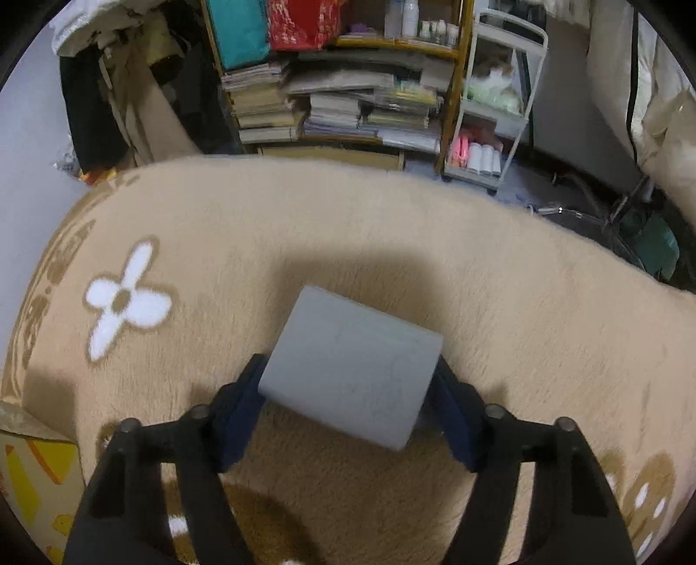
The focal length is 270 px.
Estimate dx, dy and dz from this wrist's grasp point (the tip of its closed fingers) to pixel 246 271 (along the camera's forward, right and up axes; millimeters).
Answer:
(14, -58, 46)

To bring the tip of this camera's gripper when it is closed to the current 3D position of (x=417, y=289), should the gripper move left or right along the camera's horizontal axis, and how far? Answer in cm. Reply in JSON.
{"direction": "right", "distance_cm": 3.5}

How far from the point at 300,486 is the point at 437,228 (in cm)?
16.0

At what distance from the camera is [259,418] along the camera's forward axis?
10.7cm

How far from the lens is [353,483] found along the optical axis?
0.306 ft

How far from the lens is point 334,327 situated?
0.10 m

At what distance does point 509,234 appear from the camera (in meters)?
0.16

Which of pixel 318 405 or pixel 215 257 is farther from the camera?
pixel 215 257

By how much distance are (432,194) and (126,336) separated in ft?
0.74

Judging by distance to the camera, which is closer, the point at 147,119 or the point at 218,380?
the point at 218,380

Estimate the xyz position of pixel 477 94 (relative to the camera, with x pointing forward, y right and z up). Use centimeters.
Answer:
(50.0, 33.5, 50.0)

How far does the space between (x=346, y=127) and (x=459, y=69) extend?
1.270 feet

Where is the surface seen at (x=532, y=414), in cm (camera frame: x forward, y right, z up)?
(10.2, 9.5, -6.5)

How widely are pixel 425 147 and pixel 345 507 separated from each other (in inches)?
33.43

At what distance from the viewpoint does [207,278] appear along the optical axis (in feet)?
0.46

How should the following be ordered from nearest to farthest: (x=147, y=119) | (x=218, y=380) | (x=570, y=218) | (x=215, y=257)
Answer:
(x=218, y=380), (x=215, y=257), (x=147, y=119), (x=570, y=218)

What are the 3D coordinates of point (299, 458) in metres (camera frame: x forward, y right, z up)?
(0.099, -0.021, -0.074)

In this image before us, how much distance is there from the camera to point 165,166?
0.22m

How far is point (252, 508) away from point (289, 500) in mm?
19

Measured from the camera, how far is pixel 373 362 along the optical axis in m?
0.10

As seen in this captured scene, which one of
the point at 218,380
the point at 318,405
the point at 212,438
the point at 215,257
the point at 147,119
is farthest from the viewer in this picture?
the point at 147,119

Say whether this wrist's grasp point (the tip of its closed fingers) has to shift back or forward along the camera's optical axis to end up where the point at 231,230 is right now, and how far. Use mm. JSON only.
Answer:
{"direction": "forward", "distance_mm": 30}

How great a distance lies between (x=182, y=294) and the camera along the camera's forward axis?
136mm

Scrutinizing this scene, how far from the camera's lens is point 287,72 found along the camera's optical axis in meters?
0.57

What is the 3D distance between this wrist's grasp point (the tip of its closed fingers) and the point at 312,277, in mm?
48

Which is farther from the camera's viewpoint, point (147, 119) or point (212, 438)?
point (147, 119)

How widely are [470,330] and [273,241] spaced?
0.12 meters
